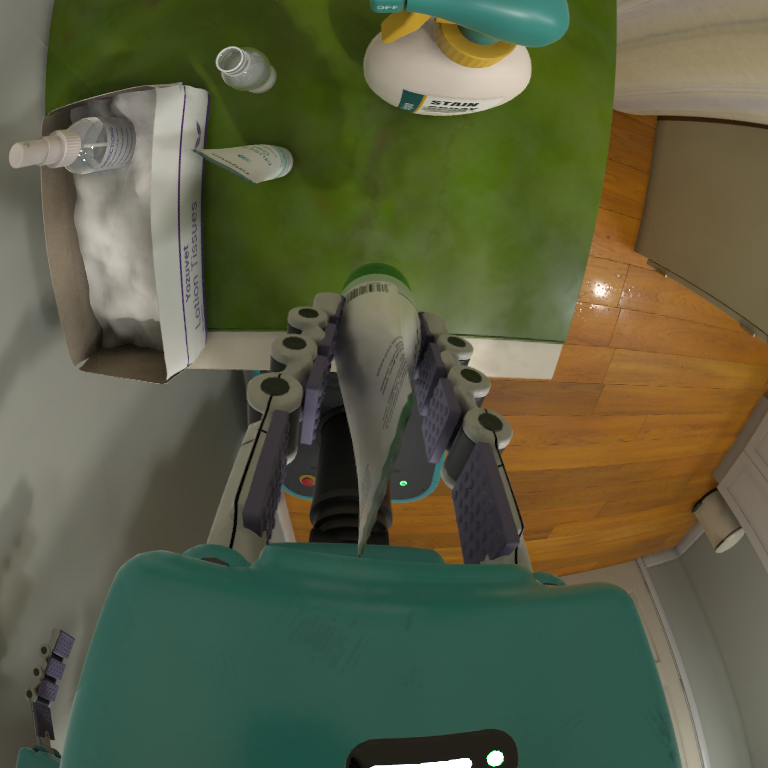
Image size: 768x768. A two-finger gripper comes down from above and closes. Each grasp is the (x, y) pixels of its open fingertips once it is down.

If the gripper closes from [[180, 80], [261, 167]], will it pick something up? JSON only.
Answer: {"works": false, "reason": "finger_hits_object"}

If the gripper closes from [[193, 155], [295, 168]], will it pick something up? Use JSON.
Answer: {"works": true}

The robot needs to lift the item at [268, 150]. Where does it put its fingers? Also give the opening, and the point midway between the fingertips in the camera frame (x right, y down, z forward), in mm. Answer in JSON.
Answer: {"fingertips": [[228, 182], [258, 140]], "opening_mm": 30, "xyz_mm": [-79, -125, 167]}

